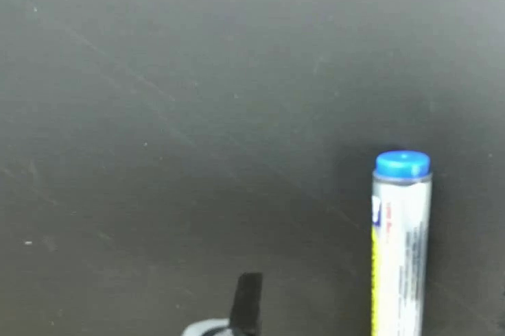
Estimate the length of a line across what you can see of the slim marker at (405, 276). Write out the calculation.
Physical size ≈ 1.8 cm
Edge pixels: (372, 275), (425, 278)
Apparent size = √((425 − 372)² + (278 − 275)²) = 53 px
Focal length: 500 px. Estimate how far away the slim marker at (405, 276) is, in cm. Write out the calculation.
Depth = focal length × physical size / apparent size = 500 × 1.8 / 53 = 17.0 cm
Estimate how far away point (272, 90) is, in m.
0.17
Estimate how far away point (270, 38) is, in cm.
16.3
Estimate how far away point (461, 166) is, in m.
0.17
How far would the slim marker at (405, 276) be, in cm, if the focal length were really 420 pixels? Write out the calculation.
Depth = focal length × physical size / apparent size = 420 × 1.8 / 53 = 14.3 cm
